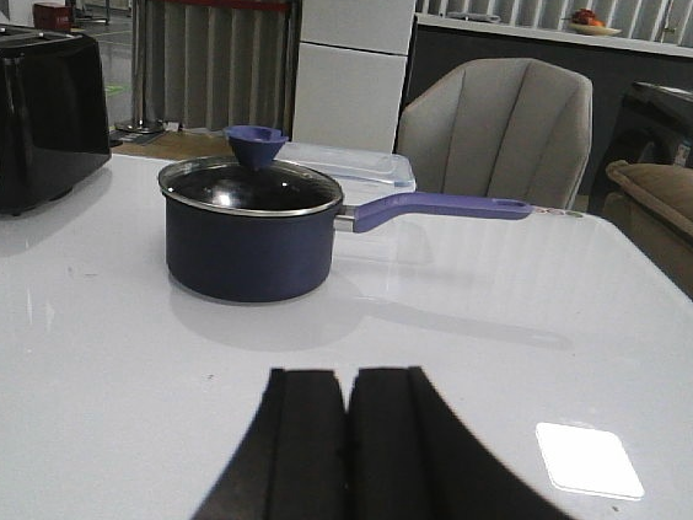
the spot at pixel x=102, y=173/the spot at pixel x=671, y=194 farther from lens:
the spot at pixel x=671, y=194
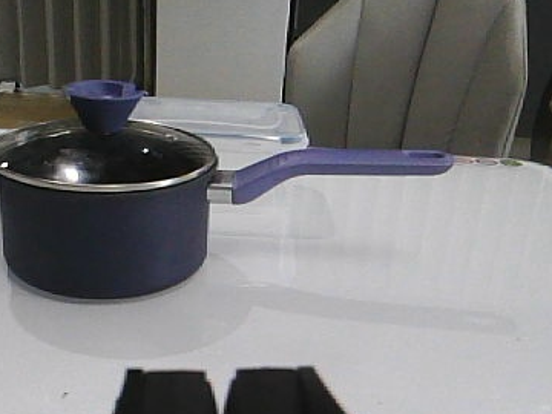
the spot at pixel x=138, y=147/the spot at pixel x=68, y=203 farther from lens:
the spot at pixel x=138, y=147
